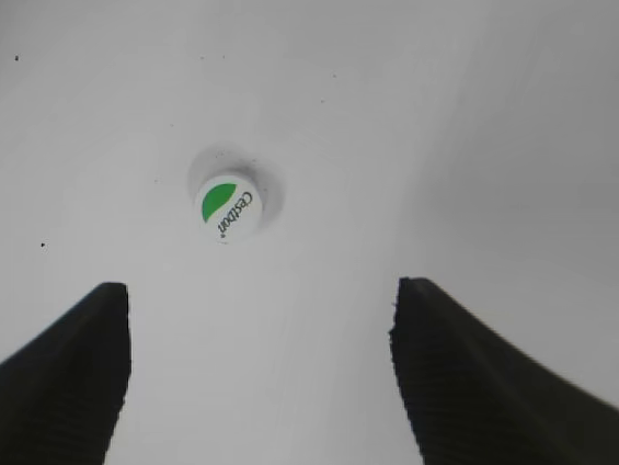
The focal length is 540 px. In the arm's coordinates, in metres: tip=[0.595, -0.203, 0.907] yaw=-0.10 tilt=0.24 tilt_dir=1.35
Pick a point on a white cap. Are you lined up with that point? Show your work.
White cap: pixel (228, 201)
Where the gripper would land: (253, 215)
Gap right in the picture ≈ -0.011 m
Gap up in the picture ≈ 0.007 m
Picture right, in the arm's axes = (cos(yaw), sin(yaw)) = (cos(-0.10), sin(-0.10)) = (0.995, -0.100)
Picture up, in the arm's axes = (-sin(yaw), cos(yaw)) = (0.100, 0.995)
Move = gap right × picture right + gap up × picture up = -0.011 × (0.995, -0.100) + 0.007 × (0.100, 0.995) = (-0.010, 0.008) m
New position = tip + move = (0.595, -0.203) + (-0.010, 0.008) = (0.585, -0.195) m
Distance to move = √((-0.010)² + 0.008²) = 0.013 m
Lined up (within 0.02 m)? 0.013 < 0.02, so yes
